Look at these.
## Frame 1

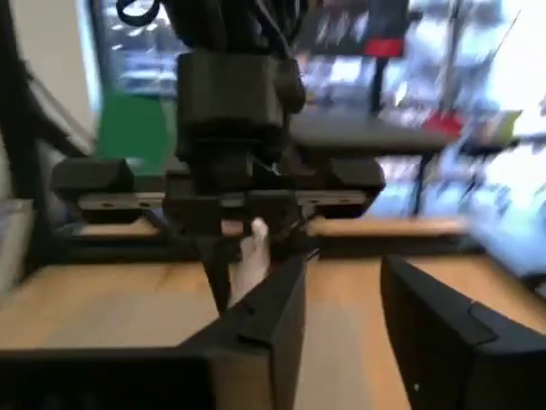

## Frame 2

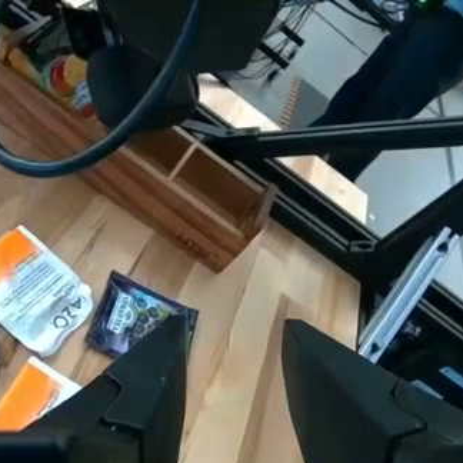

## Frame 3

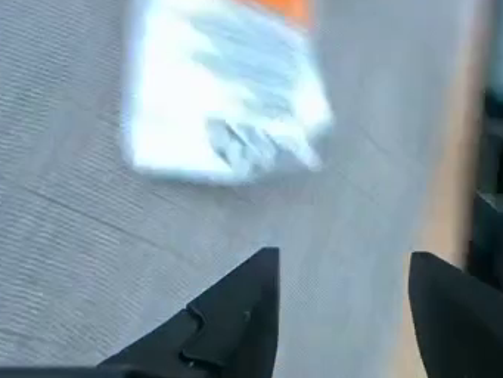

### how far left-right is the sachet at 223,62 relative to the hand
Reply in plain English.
With respect to the gripper tips, the lateral displacement of the sachet at 223,62 is 3.8 centimetres to the left.

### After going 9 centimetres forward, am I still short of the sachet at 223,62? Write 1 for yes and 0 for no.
0

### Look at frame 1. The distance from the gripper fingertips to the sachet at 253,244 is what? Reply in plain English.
The Euclidean distance from the gripper fingertips to the sachet at 253,244 is 10.8 centimetres.

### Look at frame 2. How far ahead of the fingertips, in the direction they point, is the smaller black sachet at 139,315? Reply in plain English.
Only counting the approach direction, the smaller black sachet at 139,315 is forward of the fingertip plane by 20.8 centimetres.

